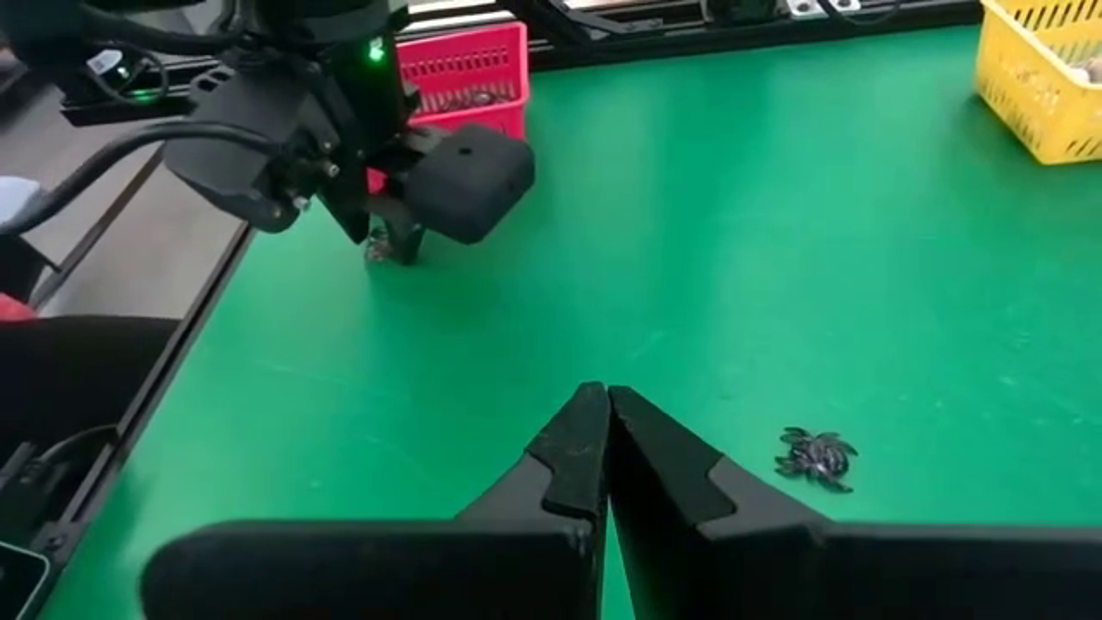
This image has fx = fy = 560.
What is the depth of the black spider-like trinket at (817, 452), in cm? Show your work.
Actual size ≈ 2.1 cm
Edge pixels: (812, 481), (821, 433)
Size in pixels = √((821 - 812)² + (481 - 433)²) = 49 px
Distance from the camera = focal length · actual size / size in pixels = 560 · 2.1 / 49 = 24.0 cm
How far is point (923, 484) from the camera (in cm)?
22.0
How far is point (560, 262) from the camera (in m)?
0.331
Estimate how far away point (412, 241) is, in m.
0.348
